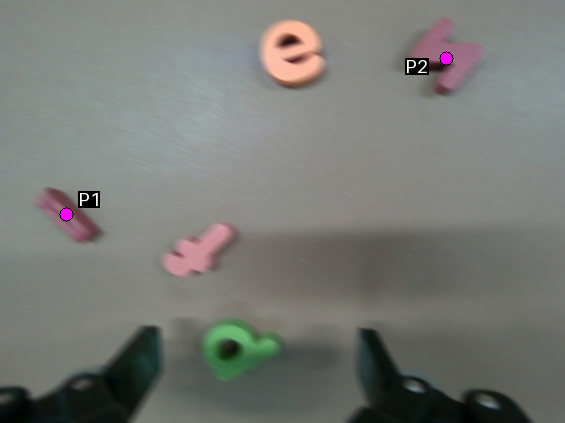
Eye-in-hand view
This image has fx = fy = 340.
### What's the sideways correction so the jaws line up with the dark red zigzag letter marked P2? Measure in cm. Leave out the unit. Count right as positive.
7.9

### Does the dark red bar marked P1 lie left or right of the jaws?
left

